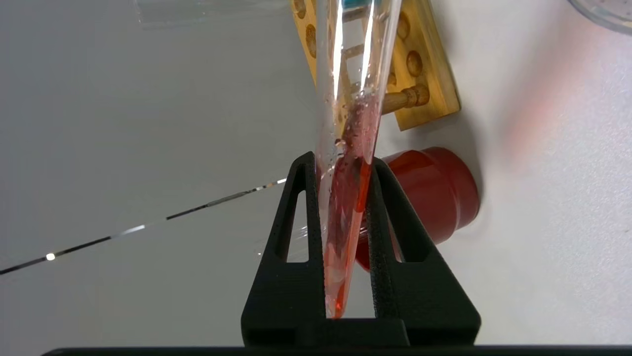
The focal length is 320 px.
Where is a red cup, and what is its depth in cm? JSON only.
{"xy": [433, 174], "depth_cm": 22.9}
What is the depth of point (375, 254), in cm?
9.2
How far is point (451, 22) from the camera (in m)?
0.212
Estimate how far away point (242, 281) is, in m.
0.403
